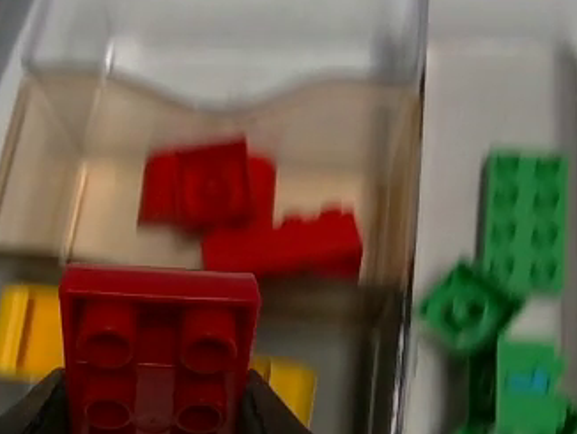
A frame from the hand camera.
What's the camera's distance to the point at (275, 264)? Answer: 0.276 metres
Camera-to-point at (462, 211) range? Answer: 0.325 metres
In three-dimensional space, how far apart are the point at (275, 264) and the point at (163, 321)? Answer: 0.161 metres
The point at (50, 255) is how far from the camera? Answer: 0.251 metres
